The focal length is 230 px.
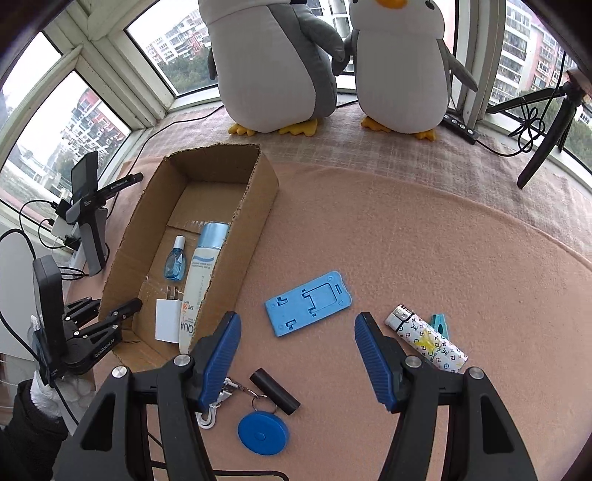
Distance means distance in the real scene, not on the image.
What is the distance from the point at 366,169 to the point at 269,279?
0.560 ft

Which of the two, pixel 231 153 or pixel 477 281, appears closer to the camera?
pixel 477 281

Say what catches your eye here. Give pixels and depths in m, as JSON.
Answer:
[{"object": "pink tabletop", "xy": [425, 259], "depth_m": 0.200}]

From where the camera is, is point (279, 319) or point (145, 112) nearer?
point (279, 319)

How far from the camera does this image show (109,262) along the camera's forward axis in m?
0.33

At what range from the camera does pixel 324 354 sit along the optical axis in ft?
0.64

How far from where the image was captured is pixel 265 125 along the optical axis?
29.5 centimetres

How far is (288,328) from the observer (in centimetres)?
20.5

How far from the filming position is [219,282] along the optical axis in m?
0.19

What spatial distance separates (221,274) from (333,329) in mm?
111

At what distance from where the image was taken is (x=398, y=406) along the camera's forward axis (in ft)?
0.19

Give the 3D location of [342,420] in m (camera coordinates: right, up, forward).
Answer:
(0.042, -0.151, 0.169)

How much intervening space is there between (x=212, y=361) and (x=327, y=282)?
0.15m

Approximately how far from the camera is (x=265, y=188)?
0.752 feet

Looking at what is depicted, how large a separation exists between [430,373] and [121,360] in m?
0.27

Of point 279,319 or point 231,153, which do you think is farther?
point 231,153

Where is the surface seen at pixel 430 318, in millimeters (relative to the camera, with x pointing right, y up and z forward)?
(124, -56, 181)

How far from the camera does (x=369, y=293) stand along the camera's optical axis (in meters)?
0.20
